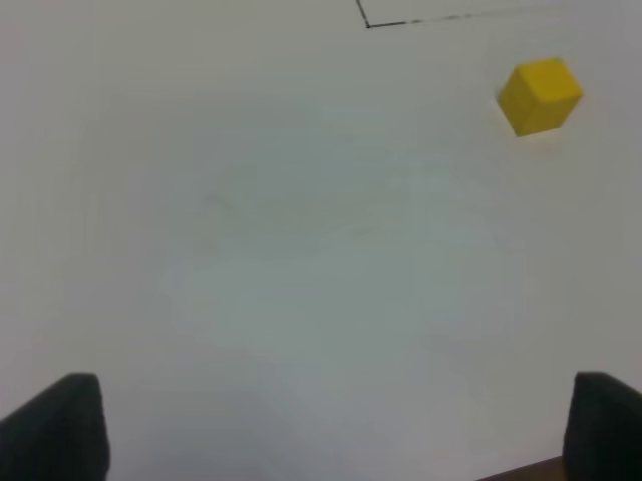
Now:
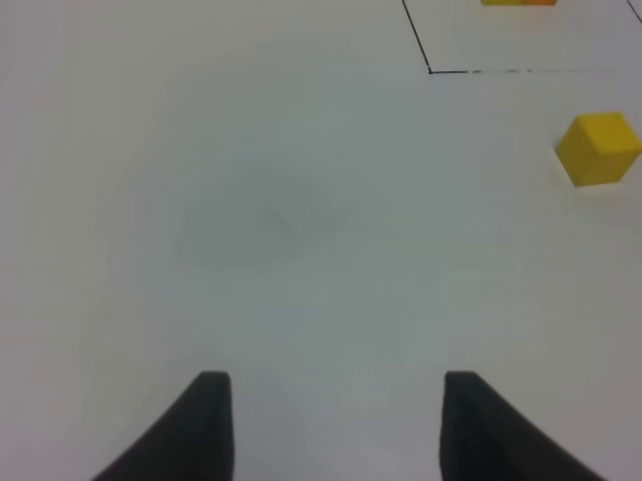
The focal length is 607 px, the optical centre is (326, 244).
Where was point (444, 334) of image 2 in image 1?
[400, 300]
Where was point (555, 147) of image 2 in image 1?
[496, 97]
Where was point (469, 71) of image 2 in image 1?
[408, 22]
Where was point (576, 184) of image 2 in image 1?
[517, 134]
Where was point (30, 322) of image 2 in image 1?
out of view
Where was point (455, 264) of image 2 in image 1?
[406, 228]
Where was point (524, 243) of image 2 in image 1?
[471, 200]
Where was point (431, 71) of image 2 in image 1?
[369, 25]
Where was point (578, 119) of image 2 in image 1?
[518, 69]
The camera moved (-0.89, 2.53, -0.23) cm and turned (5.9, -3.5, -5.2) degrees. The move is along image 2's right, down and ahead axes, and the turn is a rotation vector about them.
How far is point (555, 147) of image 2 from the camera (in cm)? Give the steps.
Match in image 1: (496, 97)
Lens distortion: small
Without the rotation = (496, 97) rotated by (-5.9, 3.5, 5.2) degrees = (543, 177)
Shift in y = 177 - 147 = 30 px
Pixels from centre = 177 - 244 = -67 px
Depth = (focal length * move down - pixels from centre * move ahead) / shift = (607 * 2.53 - (-67) * (-0.23)) / 30 = (1535.71 - 15.41) / 30 = 1520.3 / 30 = 50.7 cm
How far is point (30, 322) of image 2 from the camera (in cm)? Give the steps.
Match in image 1: out of view, so can't triangulate
Estimated depth: about 36.5 cm
